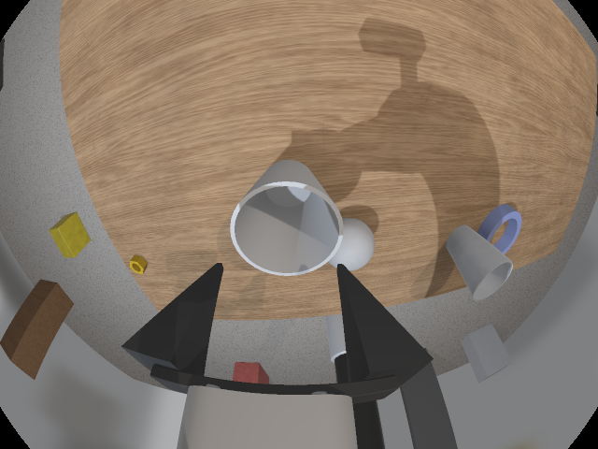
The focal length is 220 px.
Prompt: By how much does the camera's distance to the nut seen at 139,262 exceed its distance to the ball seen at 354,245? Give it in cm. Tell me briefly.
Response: Depth difference is 6.2 centimeters.

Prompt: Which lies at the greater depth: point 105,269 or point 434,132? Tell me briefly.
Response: Probably point 105,269.

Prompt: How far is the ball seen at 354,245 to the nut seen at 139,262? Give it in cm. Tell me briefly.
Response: Around 30.0 centimeters, point to point.

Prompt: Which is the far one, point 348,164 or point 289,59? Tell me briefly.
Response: Farther: point 348,164

